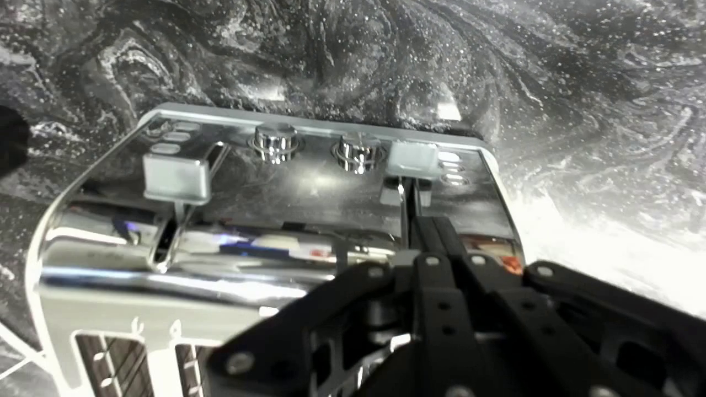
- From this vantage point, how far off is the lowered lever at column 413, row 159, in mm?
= 272
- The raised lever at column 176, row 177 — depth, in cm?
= 19.4
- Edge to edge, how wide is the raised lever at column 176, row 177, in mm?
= 31
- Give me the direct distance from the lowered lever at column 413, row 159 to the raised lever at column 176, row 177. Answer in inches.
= 5.8
